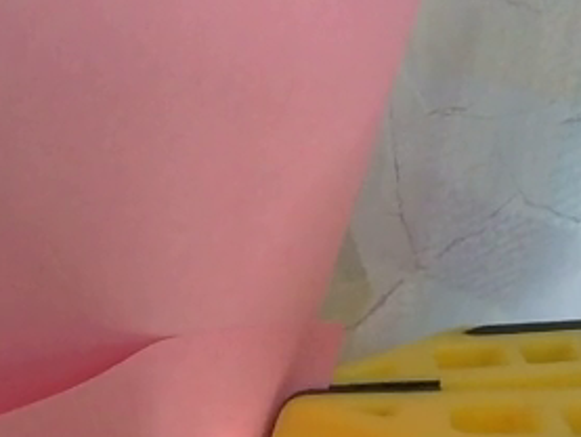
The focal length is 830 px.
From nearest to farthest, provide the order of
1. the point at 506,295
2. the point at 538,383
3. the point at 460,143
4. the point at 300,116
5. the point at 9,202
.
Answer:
the point at 9,202
the point at 300,116
the point at 538,383
the point at 460,143
the point at 506,295

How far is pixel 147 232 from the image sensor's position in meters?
0.083

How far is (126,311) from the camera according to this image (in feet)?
0.276

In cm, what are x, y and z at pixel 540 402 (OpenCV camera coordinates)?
(3.2, 2.4, 10.7)

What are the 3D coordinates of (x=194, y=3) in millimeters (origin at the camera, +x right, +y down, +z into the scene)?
(-9, -20, 77)

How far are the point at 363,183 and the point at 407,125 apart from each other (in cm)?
1.1

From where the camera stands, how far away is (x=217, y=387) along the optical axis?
0.103 m

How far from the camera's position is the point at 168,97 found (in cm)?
7.9

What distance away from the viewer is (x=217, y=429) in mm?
106

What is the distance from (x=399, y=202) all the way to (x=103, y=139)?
64 millimetres

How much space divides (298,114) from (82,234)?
0.104 ft

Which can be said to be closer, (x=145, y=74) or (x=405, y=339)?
(x=145, y=74)

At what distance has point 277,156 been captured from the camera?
9.6 centimetres

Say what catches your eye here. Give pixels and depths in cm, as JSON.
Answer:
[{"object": "soft curl", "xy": [72, 372], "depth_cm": 8.1}]

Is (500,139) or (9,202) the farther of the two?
(500,139)

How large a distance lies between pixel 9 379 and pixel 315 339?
0.056 m

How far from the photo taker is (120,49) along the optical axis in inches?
2.85

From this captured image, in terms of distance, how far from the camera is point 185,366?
0.313 feet
